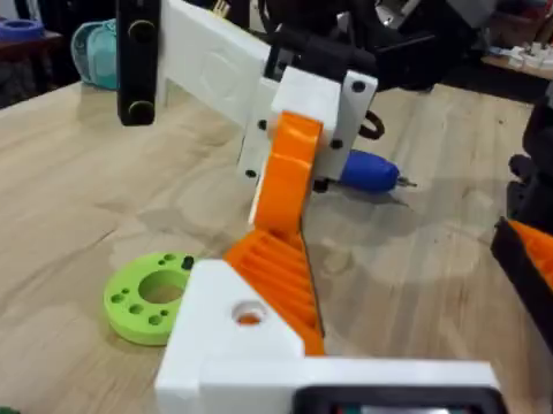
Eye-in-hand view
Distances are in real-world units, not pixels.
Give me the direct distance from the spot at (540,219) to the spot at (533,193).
Around 0.027 meters.
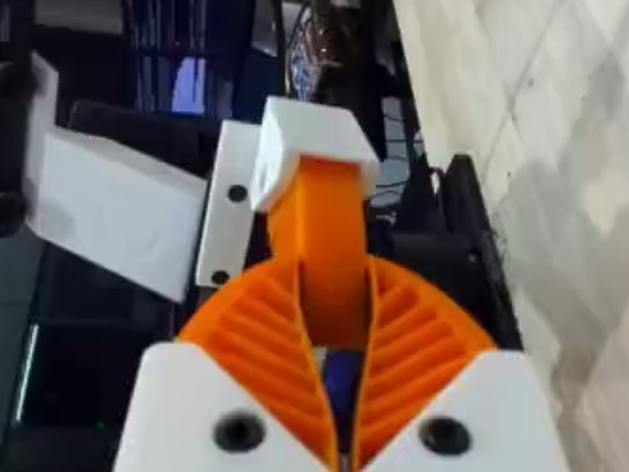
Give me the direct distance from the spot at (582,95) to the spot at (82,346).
Around 3.639 meters.
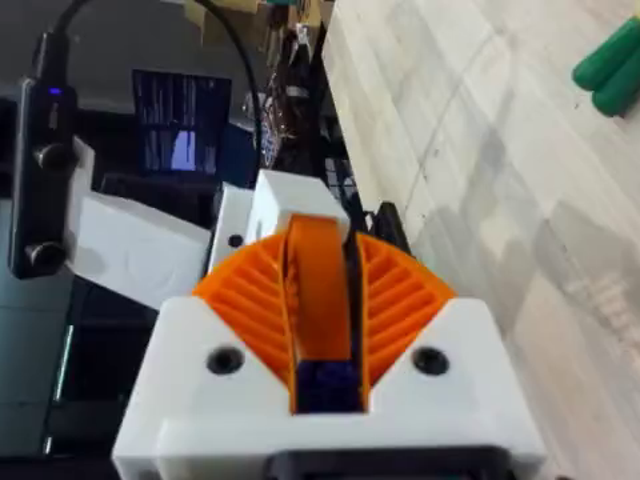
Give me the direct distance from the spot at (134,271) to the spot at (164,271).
Around 0.023 meters.
